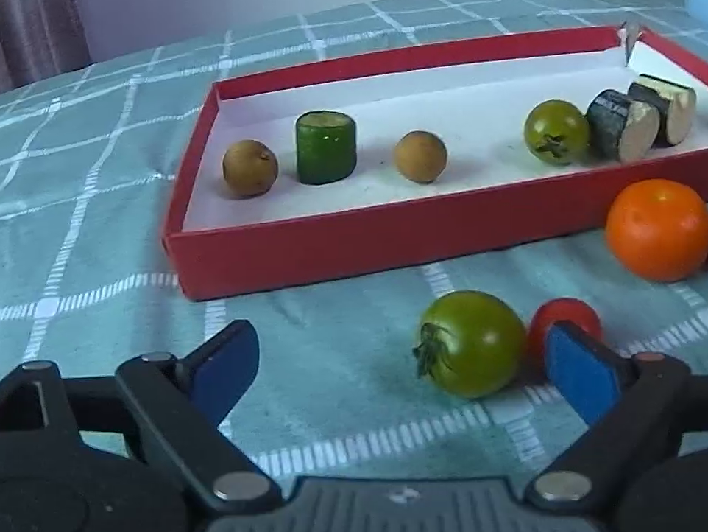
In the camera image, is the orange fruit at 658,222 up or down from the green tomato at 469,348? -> up
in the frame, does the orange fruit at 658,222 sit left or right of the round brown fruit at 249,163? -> right
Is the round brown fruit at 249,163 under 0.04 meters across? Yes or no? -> yes
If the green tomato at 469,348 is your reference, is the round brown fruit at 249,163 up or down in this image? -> up
